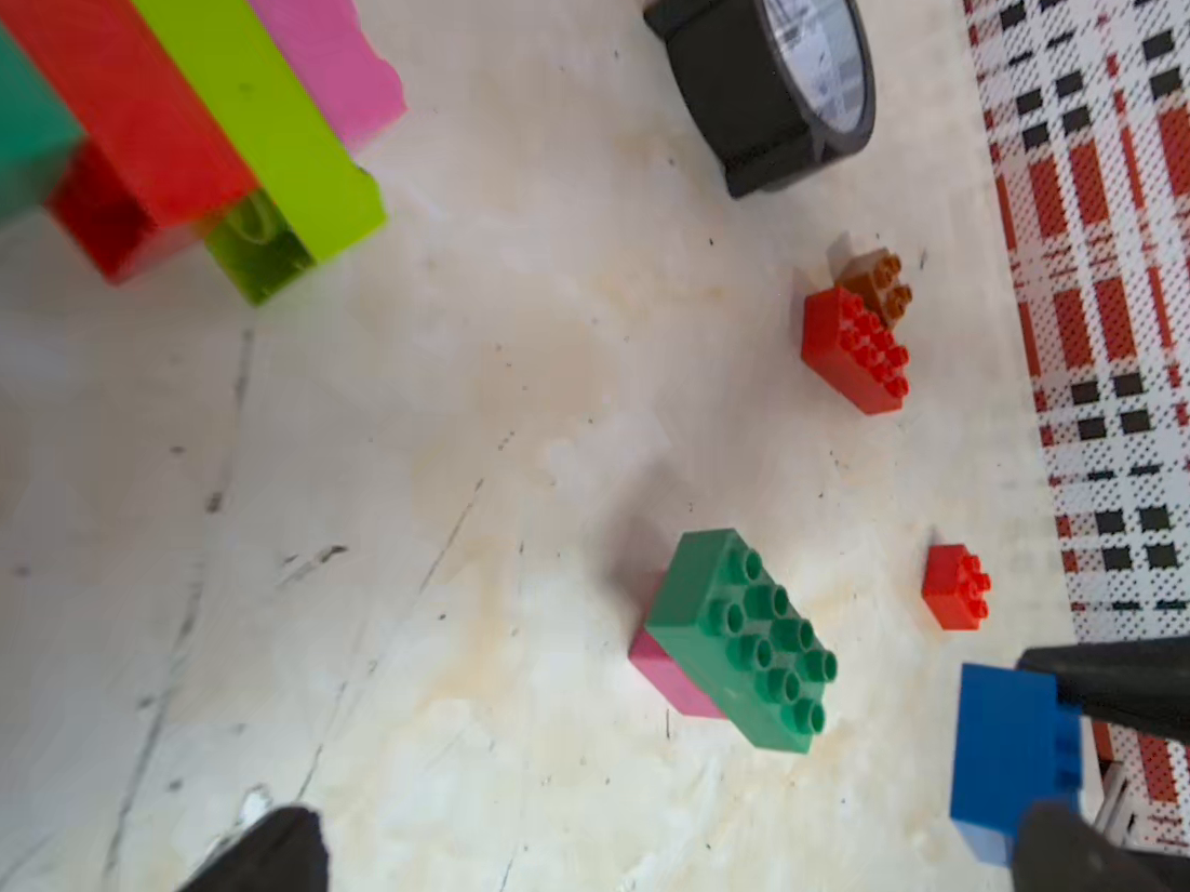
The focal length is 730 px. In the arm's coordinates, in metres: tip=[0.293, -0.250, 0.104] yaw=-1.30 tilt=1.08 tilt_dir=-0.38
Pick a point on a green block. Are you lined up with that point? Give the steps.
Green block: pixel (730, 629)
Where the gripper would land, going straight down: (332, 783)
Gap right in the picture ≈ 0.087 m
Gap up in the picture ≈ 0.032 m
Picture right, in the arm's axes = (cos(yaw), sin(yaw)) = (cos(-1.30), sin(-1.30)) = (0.267, -0.964)
Picture up, in the arm's axes = (-sin(yaw), cos(yaw)) = (0.964, 0.267)
Move = gap right * picture right + gap up * picture up = 0.087 * (0.267, -0.964) + 0.032 * (0.964, 0.267) = (0.054, -0.075) m
New position = tip + move = (0.293, -0.250) + (0.054, -0.075) = (0.347, -0.325) m
Length of the move = sqrt(0.054^2 + (-0.075)^2) = 0.092 m
Lined up (within 0.02 m)? 0.092 >= 0.02, so no
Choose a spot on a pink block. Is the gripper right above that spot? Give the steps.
Pink block: pixel (304, 8)
Where the gripper would land, going straight down: (332, 783)
Gap right in the picture ≈ -0.042 m
Gap up in the picture ≈ 0.136 m
Picture right, in the arm's axes = (cos(yaw), sin(yaw)) = (cos(-1.30), sin(-1.30)) = (0.267, -0.964)
Picture up, in the arm's axes = (-sin(yaw), cos(yaw)) = (0.964, 0.267)
Move = gap right * picture right + gap up * picture up = -0.042 * (0.267, -0.964) + 0.136 * (0.964, 0.267) = (0.120, 0.077) m
New position = tip + move = (0.293, -0.250) + (0.120, 0.077) = (0.413, -0.173) m
Length of the move = sqrt(0.120^2 + 0.077^2) = 0.143 m
Lined up (within 0.02 m)? 0.143 >= 0.02, so no
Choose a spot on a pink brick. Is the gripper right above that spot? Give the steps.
Pink brick: pixel (650, 656)
Where the gripper would land, going straight down: (332, 783)
Gap right in the picture ≈ 0.090 m
Gap up in the picture ≈ 0.026 m
Picture right, in the arm's axes = (cos(yaw), sin(yaw)) = (cos(-1.30), sin(-1.30)) = (0.267, -0.964)
Picture up, in the arm's axes = (-sin(yaw), cos(yaw)) = (0.964, 0.267)
Move = gap right * picture right + gap up * picture up = 0.090 * (0.267, -0.964) + 0.026 * (0.964, 0.267) = (0.049, -0.080) m
New position = tip + move = (0.293, -0.250) + (0.049, -0.080) = (0.342, -0.330) m
Length of the move = sqrt(0.049^2 + (-0.080)^2) = 0.094 m
Lined up (within 0.02 m)? 0.094 >= 0.02, so no
